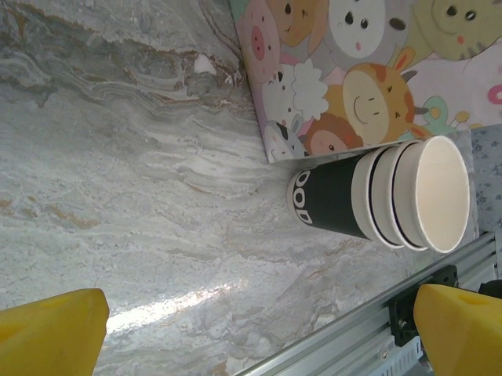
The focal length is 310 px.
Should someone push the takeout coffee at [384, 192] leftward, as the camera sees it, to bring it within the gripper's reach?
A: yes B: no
A
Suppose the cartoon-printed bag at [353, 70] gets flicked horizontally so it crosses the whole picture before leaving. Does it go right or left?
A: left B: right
A
